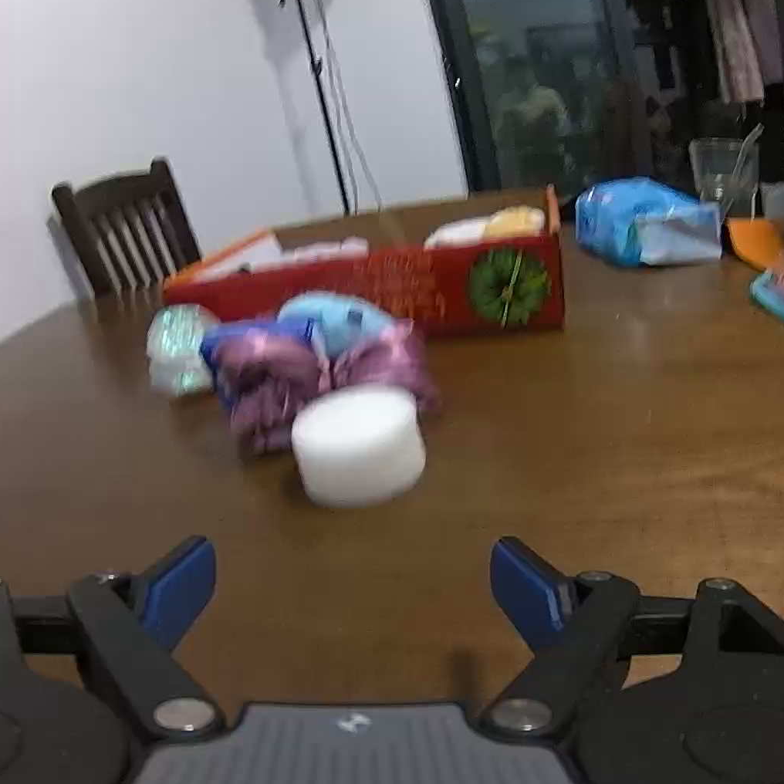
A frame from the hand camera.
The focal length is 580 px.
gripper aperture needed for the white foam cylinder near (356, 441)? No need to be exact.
6 cm.
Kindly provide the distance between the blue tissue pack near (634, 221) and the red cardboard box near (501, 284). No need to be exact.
19 cm.
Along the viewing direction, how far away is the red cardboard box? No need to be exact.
38 cm.
